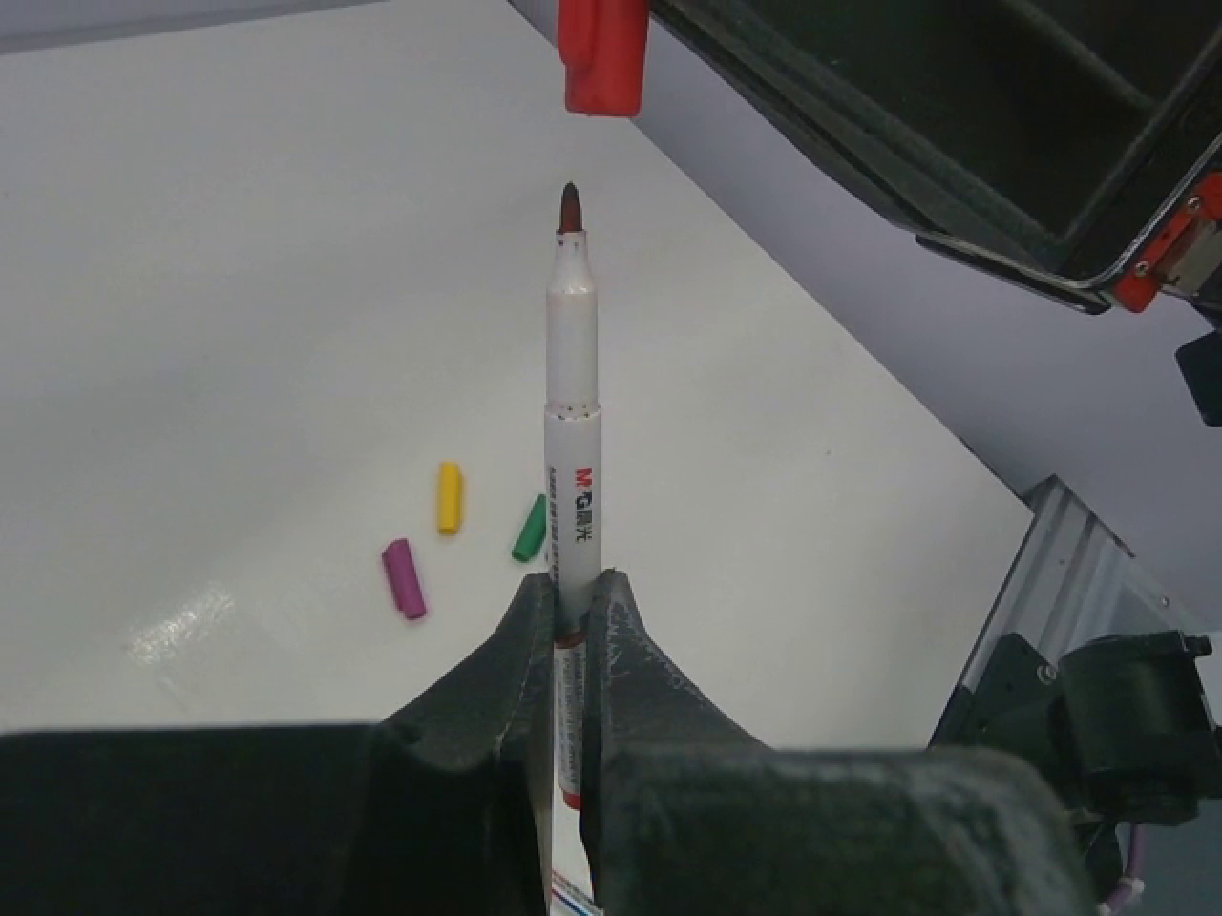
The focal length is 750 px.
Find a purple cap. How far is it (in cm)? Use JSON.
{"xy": [401, 567], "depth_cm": 38.1}
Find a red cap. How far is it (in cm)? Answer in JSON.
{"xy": [604, 33], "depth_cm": 9.8}
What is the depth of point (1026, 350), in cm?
62.9
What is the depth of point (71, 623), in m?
0.316
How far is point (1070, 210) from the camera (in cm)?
10.6
